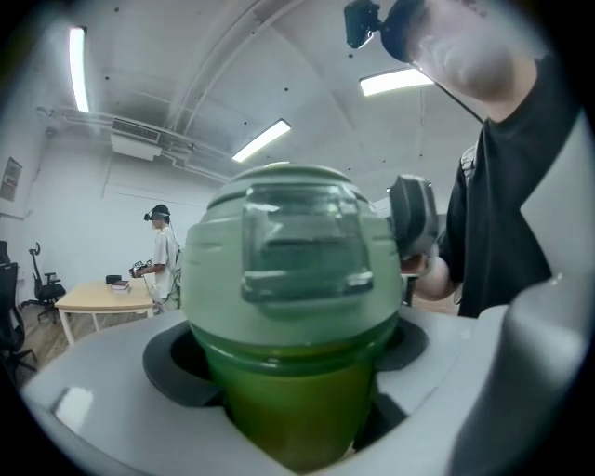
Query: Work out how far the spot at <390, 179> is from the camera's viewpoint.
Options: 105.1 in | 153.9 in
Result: 153.9 in
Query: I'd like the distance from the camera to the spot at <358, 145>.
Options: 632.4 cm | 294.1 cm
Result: 294.1 cm
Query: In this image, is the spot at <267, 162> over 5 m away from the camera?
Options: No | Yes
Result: No
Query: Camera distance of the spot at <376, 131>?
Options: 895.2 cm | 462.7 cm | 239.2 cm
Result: 239.2 cm
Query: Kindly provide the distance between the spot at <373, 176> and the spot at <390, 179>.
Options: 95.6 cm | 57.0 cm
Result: 57.0 cm
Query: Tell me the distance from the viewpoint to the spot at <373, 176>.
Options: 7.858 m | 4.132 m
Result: 4.132 m
